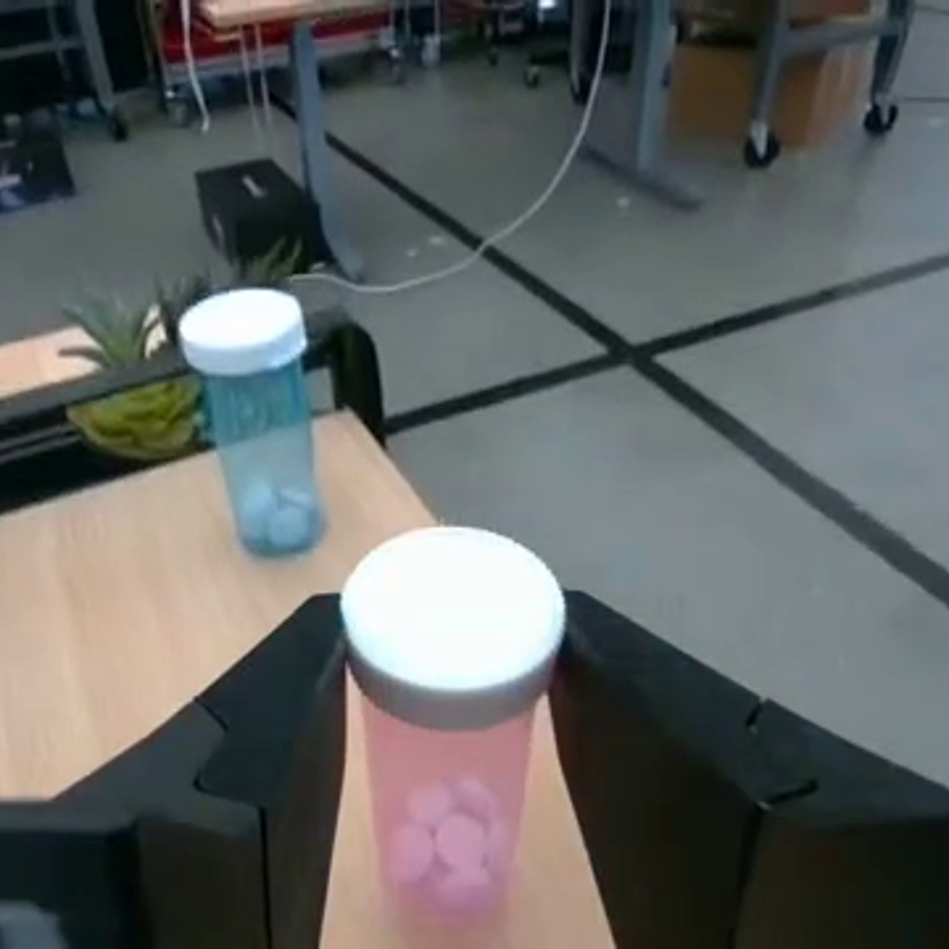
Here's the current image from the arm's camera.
Would the lens need a longer focus distance for the blue bottle near <241, 328> than for the purple-pink bottle near <452, 604>? Answer in JSON.
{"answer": "yes"}
If this photo were printed mirror-reversed across a two-page spread, which page would the blue bottle near <241, 328> be on, left or right? Answer in JSON.
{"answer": "right"}
Which side of the photo, top or bottom, should a crop start from so that the blue bottle near <241, 328> disappears before the purple-pink bottle near <452, 604>? Answer in JSON.
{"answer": "top"}
If someone accidentally deleted half the image and the blue bottle near <241, 328> survived, which half went, right or left? Answer in JSON.
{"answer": "right"}
If pixel size alone were used to judge real size, would that method overestimate or underestimate the purple-pink bottle near <452, 604> relative to the blue bottle near <241, 328>? Answer in JSON.
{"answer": "overestimate"}
